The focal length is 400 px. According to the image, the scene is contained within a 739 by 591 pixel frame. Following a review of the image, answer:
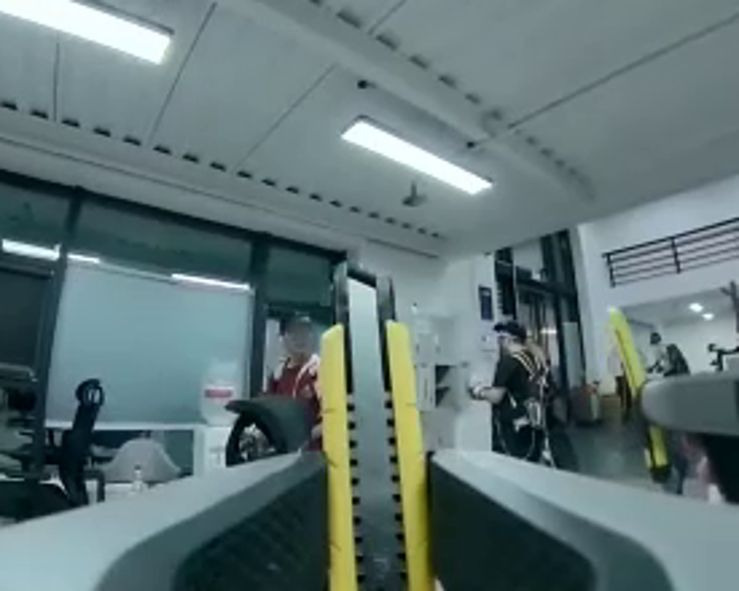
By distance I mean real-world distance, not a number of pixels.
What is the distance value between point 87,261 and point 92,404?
4.019 ft

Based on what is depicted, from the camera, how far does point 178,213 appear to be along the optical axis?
130.27 inches

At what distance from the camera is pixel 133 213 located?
305.3cm

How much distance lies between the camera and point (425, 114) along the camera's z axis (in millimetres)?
2427

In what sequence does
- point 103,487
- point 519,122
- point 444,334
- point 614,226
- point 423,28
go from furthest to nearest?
point 614,226, point 444,334, point 519,122, point 103,487, point 423,28

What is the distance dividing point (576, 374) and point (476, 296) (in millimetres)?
2233

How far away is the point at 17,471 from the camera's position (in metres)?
2.21

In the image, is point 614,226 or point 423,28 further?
point 614,226

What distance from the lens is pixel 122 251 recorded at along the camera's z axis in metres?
2.97

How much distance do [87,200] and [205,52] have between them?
179.8 centimetres

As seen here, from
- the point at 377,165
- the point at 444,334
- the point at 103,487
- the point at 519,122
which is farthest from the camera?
the point at 444,334

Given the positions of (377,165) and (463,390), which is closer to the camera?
(377,165)

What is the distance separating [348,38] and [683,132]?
2569mm

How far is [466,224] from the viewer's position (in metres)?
4.34

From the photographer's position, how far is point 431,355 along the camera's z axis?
3844 millimetres

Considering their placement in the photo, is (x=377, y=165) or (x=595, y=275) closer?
(x=377, y=165)

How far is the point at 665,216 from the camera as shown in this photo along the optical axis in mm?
5273

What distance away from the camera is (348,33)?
167.8 cm

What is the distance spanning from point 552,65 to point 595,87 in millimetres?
375

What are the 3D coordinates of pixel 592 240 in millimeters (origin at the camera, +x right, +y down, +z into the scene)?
(3482, -802, 5826)

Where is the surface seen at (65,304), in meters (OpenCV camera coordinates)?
(-2.257, 0.119, 2.611)

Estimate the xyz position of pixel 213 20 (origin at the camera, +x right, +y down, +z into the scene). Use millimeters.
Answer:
(-774, -1344, 1643)

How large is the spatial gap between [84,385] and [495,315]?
4400mm
